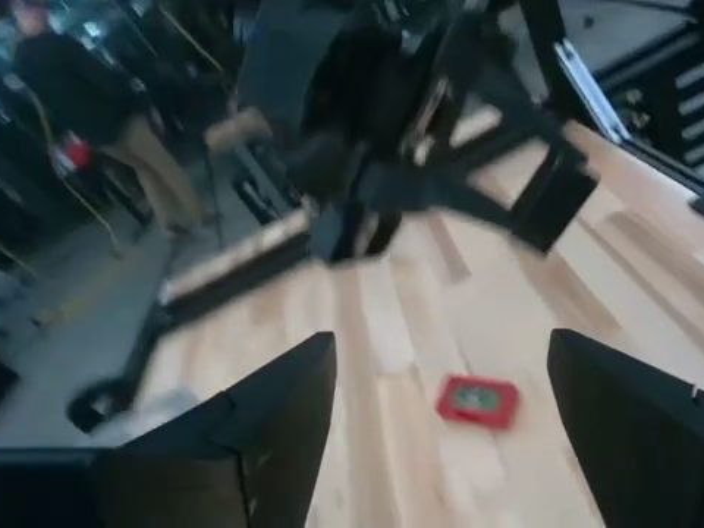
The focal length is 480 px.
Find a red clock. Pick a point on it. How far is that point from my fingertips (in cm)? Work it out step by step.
Where the fingertips would meet: pixel (449, 351), depth ≈ 11.0 cm
Red clock: pixel (478, 401), depth ≈ 39.1 cm
Forward = object depth − fingertip depth = 39.1 − 11.0 = 28.1 cm
Right of the fingertips ≈ 5.1 cm
Down from the fingertips ≈ 9.0 cm
Total distance = √(forward² + right² + down²) = √(28.1² + 5.1² + 9.0²) = 29.9 cm
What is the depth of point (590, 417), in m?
0.09
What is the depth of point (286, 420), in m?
0.07
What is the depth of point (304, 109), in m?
0.20
